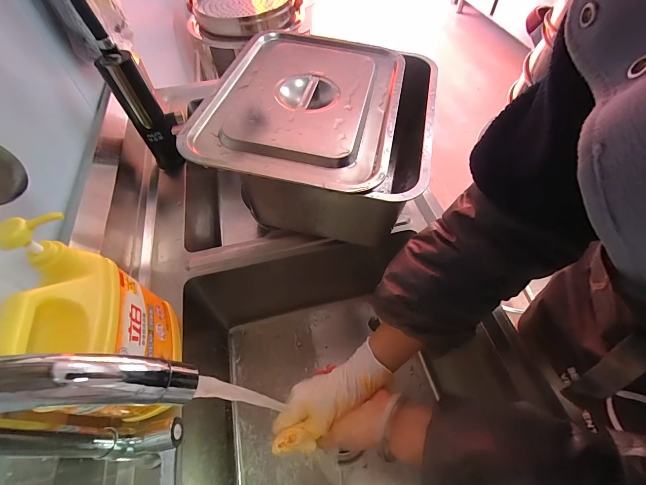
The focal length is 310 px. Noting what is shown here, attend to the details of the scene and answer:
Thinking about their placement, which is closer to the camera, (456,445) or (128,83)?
(456,445)

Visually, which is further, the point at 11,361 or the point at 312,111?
the point at 312,111

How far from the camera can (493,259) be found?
28.1cm

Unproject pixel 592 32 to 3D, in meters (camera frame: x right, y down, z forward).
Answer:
(0.146, -0.114, 0.169)

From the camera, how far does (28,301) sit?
25.9cm

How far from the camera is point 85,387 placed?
143 mm

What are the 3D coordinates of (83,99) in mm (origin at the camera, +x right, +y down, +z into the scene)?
(-454, -272, 593)

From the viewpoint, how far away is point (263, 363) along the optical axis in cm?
65.9

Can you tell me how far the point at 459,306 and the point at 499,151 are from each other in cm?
14.6

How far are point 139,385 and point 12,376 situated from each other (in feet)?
0.160

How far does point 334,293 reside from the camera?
2.288 ft

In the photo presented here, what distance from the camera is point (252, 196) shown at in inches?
18.57

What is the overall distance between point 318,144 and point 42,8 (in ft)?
1.738

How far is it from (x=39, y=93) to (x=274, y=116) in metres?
0.406

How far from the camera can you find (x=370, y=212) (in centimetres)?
43.4

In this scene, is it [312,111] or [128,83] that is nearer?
[312,111]

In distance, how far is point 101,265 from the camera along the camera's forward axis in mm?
332

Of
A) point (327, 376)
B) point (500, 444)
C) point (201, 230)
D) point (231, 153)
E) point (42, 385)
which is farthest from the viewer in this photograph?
point (201, 230)

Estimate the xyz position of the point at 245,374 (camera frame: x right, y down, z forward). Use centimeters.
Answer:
(-15.9, 27.2, 64.5)

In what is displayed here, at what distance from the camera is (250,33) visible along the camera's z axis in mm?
1695

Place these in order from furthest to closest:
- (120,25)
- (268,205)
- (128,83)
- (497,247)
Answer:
1. (120,25)
2. (128,83)
3. (268,205)
4. (497,247)

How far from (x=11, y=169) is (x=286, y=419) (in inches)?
15.30

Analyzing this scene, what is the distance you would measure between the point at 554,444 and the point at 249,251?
44.2 cm
